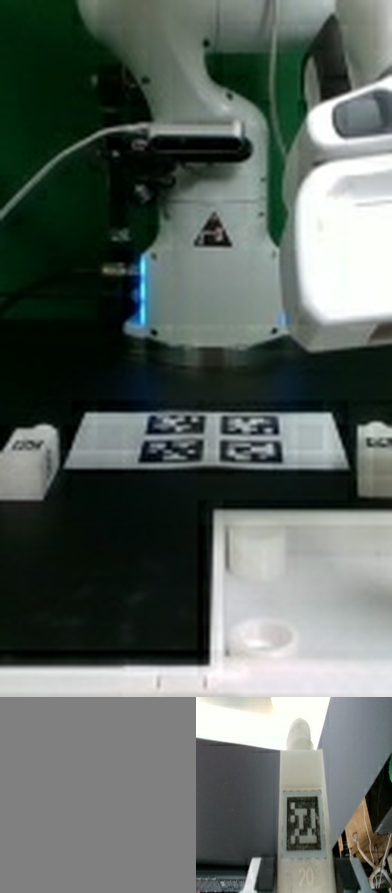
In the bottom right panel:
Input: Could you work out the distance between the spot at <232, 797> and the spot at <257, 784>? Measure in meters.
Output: My estimate is 0.056 m.
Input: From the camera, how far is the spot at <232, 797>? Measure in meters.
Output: That's 0.271 m.
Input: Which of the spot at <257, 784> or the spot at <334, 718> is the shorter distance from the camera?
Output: Going with the spot at <334, 718>.
